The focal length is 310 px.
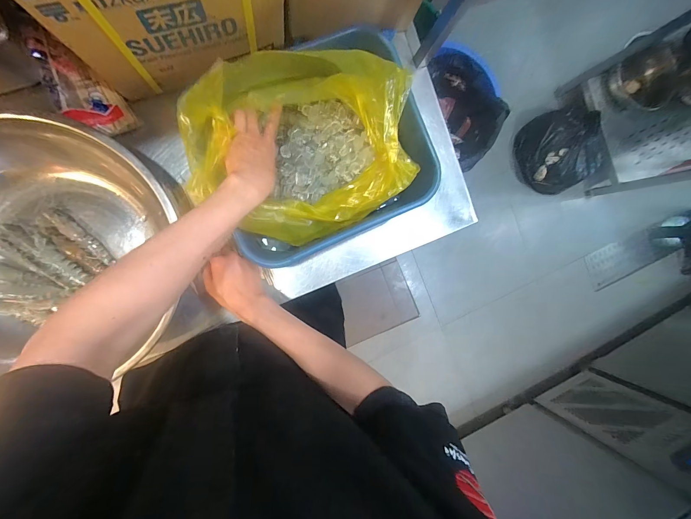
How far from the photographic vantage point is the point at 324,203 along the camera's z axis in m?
0.54

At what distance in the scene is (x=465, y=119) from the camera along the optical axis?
1234 millimetres

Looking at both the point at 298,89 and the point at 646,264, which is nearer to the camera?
the point at 298,89

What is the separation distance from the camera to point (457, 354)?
5.110 ft

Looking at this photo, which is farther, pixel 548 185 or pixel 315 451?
pixel 548 185

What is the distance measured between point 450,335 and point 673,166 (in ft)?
4.90

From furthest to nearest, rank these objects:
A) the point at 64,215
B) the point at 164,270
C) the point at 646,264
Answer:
1. the point at 646,264
2. the point at 64,215
3. the point at 164,270

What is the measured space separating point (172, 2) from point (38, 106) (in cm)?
40.3

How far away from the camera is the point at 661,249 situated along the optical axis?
190.0cm

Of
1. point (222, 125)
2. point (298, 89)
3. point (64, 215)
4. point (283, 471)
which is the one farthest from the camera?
point (64, 215)

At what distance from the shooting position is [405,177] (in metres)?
0.46

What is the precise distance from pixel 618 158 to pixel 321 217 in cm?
190.5

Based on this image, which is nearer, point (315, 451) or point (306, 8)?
point (315, 451)

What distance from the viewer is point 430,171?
1.750 feet

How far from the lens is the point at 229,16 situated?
450mm

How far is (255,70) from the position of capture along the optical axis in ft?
1.49

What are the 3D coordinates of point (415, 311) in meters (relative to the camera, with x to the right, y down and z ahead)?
(0.345, 0.257, 1.520)

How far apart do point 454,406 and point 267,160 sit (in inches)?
61.19

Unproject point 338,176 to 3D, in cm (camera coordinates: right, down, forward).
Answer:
(-1.3, -15.5, 57.5)

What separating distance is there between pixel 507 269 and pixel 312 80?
149.2cm

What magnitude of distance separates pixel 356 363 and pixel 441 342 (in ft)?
4.10

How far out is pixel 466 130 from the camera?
1.23m

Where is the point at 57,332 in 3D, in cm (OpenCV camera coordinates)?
(-24.6, 6.2, 26.3)
